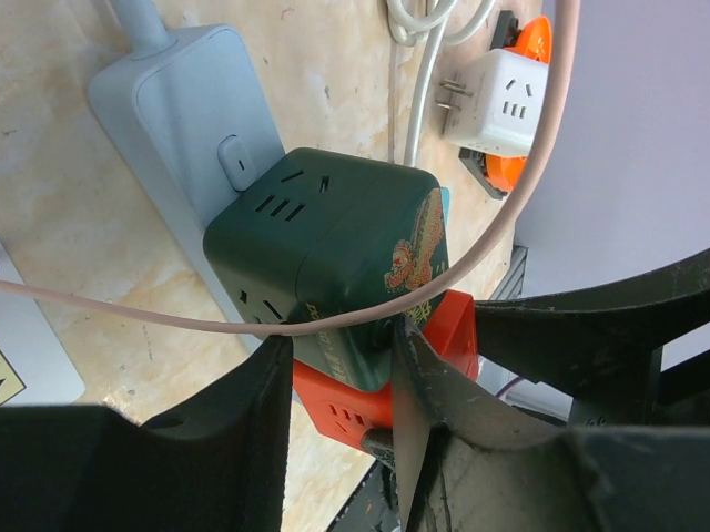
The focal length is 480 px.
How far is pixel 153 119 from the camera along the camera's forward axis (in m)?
0.13

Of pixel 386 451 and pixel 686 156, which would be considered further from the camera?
pixel 686 156

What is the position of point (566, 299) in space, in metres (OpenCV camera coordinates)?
(0.084, 0.013, 0.193)

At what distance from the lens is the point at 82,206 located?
0.467ft

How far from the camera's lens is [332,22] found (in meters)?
0.22

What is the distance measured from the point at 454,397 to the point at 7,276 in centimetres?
12.4

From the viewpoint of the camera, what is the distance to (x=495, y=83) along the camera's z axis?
1.001ft

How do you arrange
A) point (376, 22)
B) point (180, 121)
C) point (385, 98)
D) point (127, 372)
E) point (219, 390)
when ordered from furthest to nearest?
point (385, 98) > point (376, 22) > point (127, 372) > point (180, 121) > point (219, 390)

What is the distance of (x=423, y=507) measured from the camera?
0.258ft

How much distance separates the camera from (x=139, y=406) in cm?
17.9

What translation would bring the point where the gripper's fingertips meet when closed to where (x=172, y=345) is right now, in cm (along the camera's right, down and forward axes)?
(-6.8, 1.2, 3.7)

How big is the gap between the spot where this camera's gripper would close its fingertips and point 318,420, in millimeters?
64

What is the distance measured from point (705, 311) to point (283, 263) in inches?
5.48

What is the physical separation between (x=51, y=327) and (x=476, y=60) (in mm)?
295

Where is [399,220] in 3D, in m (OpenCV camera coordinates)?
(0.012, -0.013, 0.135)

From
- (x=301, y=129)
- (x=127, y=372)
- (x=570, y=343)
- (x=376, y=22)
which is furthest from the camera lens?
(x=376, y=22)

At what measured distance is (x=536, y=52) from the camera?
41.3 cm

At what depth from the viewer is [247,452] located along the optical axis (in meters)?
0.07

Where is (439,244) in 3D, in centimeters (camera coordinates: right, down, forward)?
(2.7, -0.7, 15.5)

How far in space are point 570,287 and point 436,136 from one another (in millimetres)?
443

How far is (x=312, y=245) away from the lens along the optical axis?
132 mm

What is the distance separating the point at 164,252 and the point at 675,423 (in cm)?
16.7

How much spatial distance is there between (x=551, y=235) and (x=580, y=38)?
0.25m

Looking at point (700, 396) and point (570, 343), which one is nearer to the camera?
point (700, 396)

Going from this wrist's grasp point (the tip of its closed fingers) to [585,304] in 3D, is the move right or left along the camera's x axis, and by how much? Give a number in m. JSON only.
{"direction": "right", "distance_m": 0.092}

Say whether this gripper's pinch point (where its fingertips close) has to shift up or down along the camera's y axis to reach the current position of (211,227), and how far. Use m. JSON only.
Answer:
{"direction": "up", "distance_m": 0.031}

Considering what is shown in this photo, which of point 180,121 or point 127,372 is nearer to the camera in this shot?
point 180,121
